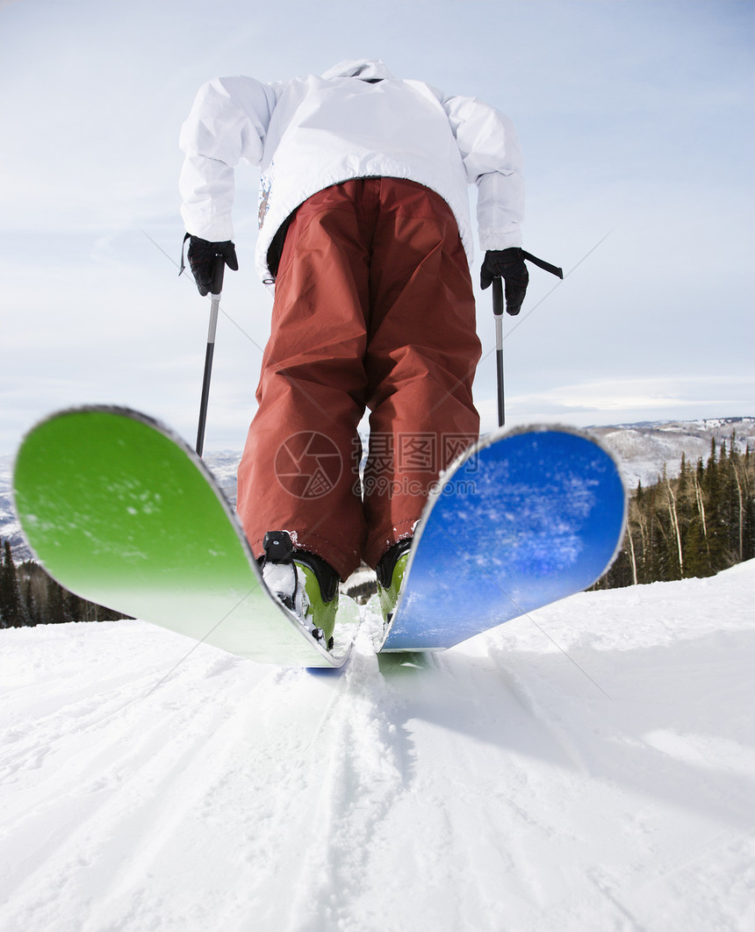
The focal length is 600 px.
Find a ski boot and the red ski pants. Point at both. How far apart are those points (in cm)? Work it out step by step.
Ski boot: pixel (302, 584), depth ≈ 109.5 cm
Red ski pants: pixel (354, 362), depth ≈ 133.3 cm
Gap in the image plane ≈ 45.5 cm
Depth gap = 133.3 − 109.5 = 23.8 cm
Total distance = √(gap in the image plane² + depth gap²) = √(45.5² + 23.8²) = 51.3 cm
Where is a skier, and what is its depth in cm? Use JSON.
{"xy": [352, 302], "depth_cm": 134.2}
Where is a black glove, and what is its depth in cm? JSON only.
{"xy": [509, 274], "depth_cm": 190.0}
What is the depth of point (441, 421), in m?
1.255
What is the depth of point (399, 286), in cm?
143.5
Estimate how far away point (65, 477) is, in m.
0.816
